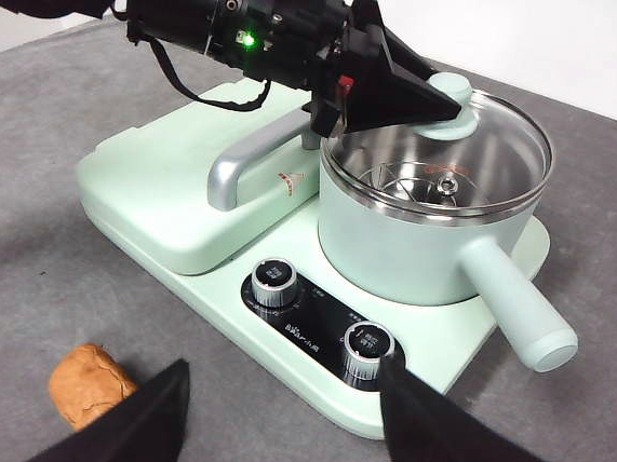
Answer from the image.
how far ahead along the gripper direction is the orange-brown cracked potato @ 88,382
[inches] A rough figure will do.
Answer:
Approximately 7 in.
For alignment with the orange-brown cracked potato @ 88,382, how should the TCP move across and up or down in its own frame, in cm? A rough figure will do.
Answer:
Move the gripper 13 cm to the left and 12 cm down.
